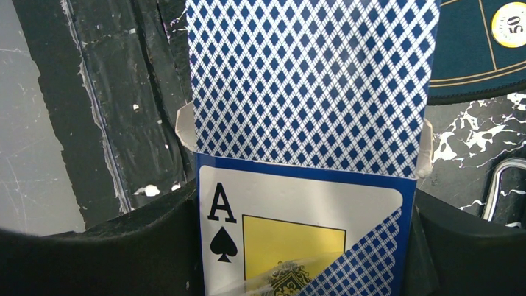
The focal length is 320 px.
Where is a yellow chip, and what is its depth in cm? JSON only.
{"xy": [515, 20], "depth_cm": 28.7}
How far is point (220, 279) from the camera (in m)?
0.100
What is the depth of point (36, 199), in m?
0.349
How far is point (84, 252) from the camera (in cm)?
4.8
